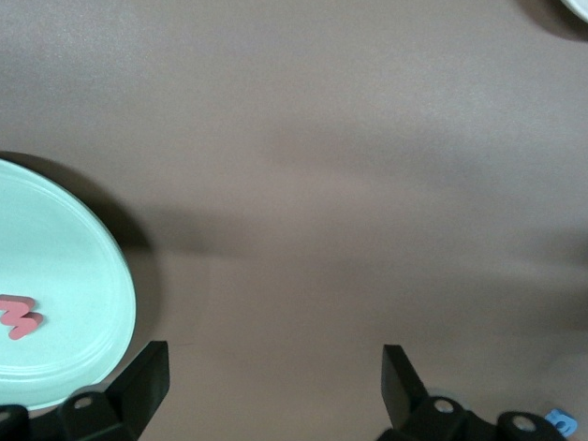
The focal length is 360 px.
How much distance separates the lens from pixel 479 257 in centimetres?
30.3

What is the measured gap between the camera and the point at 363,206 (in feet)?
0.914

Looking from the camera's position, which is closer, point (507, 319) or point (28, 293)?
point (28, 293)

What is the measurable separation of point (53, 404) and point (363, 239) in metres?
0.271

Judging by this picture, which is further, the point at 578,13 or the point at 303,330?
the point at 303,330

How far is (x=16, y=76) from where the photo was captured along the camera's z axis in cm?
22.9

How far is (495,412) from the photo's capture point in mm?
365

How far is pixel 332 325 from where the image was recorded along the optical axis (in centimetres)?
31.2

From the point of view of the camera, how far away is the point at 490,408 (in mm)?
363

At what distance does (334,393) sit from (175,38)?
31.8cm

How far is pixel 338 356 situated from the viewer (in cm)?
32.3

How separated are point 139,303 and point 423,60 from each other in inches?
10.96

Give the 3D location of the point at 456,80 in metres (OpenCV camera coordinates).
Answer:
(0.115, -0.099, 0.254)

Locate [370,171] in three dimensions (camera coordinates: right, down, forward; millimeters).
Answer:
(57, -36, 270)

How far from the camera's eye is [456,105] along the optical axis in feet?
0.853

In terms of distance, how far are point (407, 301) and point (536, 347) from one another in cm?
14.8

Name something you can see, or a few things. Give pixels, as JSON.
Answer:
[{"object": "small blue letter", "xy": [560, 422]}]

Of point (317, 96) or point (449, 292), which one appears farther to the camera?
point (449, 292)
